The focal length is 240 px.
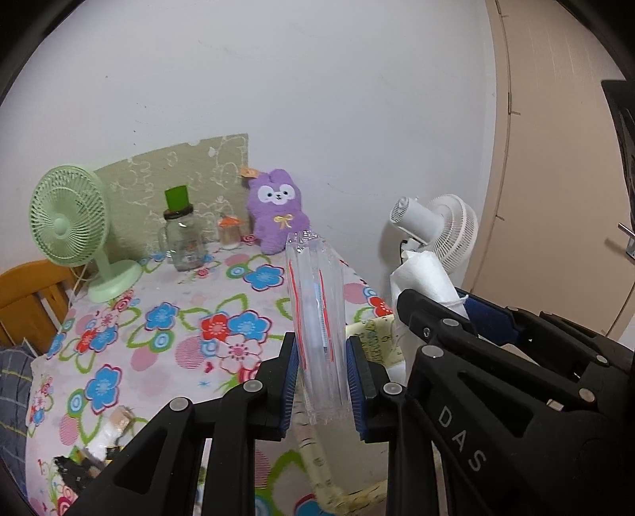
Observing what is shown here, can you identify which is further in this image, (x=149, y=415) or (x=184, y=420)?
(x=149, y=415)

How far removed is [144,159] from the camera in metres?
0.439

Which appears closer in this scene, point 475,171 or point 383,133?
point 383,133

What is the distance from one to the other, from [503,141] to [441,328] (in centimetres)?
117.3

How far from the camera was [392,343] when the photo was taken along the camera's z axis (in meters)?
0.255

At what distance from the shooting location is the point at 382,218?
0.820 m

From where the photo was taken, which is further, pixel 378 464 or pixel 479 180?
pixel 479 180

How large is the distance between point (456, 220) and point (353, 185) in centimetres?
33.2

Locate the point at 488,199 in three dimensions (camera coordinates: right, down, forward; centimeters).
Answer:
(79.6, -37.2, 91.4)

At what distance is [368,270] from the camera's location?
3.012 feet

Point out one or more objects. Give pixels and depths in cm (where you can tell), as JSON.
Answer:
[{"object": "green desk fan", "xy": [69, 232]}, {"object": "green lid", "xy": [176, 198], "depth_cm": 42.6}, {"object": "small orange-capped jar", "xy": [229, 234], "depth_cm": 56.2}]

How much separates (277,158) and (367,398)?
2.106ft

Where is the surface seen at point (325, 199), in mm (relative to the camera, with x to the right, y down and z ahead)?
(16, -234, 703)

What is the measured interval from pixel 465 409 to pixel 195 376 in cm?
32.7

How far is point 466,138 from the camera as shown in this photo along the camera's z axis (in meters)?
0.764

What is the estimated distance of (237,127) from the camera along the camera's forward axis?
50.3 cm

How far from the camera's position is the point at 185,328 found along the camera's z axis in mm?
352

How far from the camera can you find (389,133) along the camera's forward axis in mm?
659
